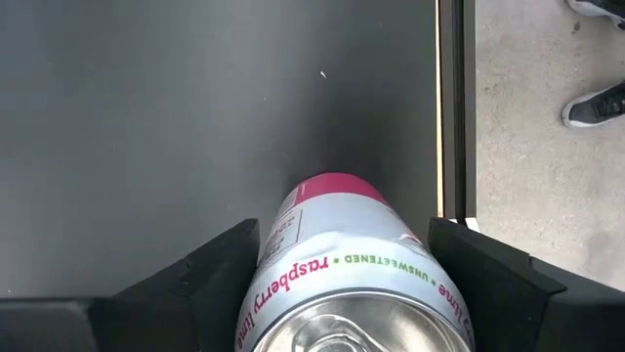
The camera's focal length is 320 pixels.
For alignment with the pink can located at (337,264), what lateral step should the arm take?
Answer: 0.5 cm left
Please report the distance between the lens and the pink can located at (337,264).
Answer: 7.0 cm
